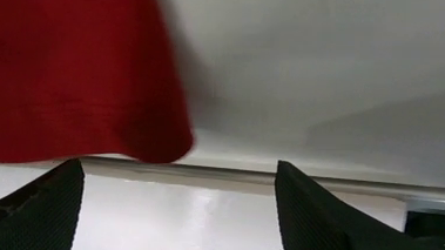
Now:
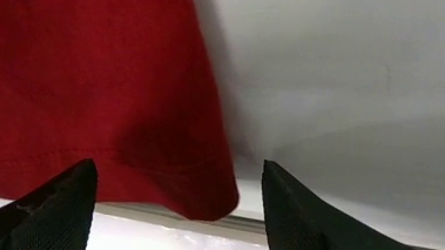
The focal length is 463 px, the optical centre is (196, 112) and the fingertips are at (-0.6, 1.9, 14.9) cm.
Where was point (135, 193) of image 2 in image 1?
[95, 142]
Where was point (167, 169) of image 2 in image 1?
[124, 115]
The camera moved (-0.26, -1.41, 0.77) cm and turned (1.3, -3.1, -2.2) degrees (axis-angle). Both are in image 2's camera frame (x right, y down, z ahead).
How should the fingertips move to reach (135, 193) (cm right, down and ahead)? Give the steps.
Match in image 1: (95, 142)
Lens distortion: small
Without the rotation = (95, 142) rotated by (-1.3, 3.1, 2.2) degrees = (120, 149)
Shift in y = 149 - 193 = -44 px
Pixels from centre = 149 - 112 = 37 px
Depth = (focal length × move down - pixels from centre × move ahead) / shift = (463 × (-1.41) - 37 × 0.77) / (-44) = (-652.83 - 28.49) / (-44) = -681.32 / (-44) = 15.5 cm
Right of the camera = (x - centre x) × depth / focal length = (135 - 196) × 15.5 / 463 = -2.0 cm
Down from the camera = (y - centre y) × depth / focal length = (193 - 112) × 15.5 / 463 = 2.7 cm
Offset = (right, down, depth) - fingertips = (-2.0, 2.7, 15.5) - (-0.6, 1.9, 14.9) = (-1.4, 0.8, 0.6) cm
Would the fingertips close on that exact spot? yes
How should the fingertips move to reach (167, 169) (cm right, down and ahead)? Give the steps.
Match in image 1: (124, 115)
Lens distortion: small
Without the rotation = (124, 115) rotated by (-1.3, 3.1, 2.2) degrees = (149, 123)
Shift in y = 123 - 169 = -46 px
Pixels from centre = 123 - 112 = 11 px
Depth = (focal length × move down - pixels from centre × move ahead) / shift = (463 × (-1.41) - 11 × 0.77) / (-46) = (-652.83 - 8.47) / (-46) = -661.3 / (-46) = 14.4 cm
Right of the camera = (x - centre x) × depth / focal length = (167 - 196) × 14.4 / 463 = -0.9 cm
Down from the camera = (y - centre y) × depth / focal length = (169 - 112) × 14.4 / 463 = 1.8 cm
Offset = (right, down, depth) - fingertips = (-0.9, 1.8, 14.4) - (-0.6, 1.9, 14.9) = (-0.3, -0.1, -0.5) cm
Would the fingertips close on that exact spot? yes
